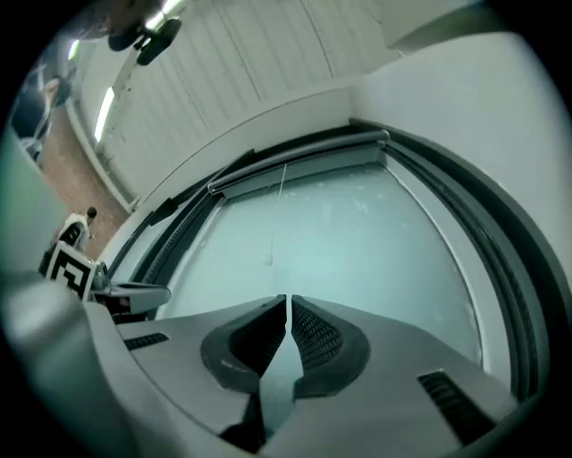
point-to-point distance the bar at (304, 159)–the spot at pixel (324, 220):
268 mm
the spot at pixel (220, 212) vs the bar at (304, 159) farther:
the spot at pixel (220, 212)
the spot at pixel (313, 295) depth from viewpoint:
211 mm
